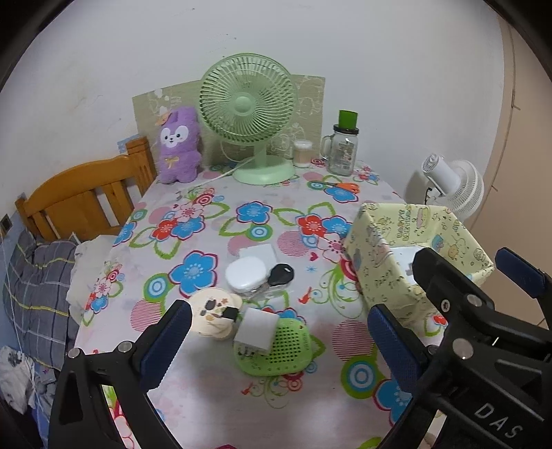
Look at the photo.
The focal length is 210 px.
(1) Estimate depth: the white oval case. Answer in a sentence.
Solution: The white oval case appears at a camera distance of 25.8 cm.
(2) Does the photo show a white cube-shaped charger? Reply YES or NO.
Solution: YES.
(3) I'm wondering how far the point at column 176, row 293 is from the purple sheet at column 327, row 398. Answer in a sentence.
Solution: I don't see any purple sheet in this image.
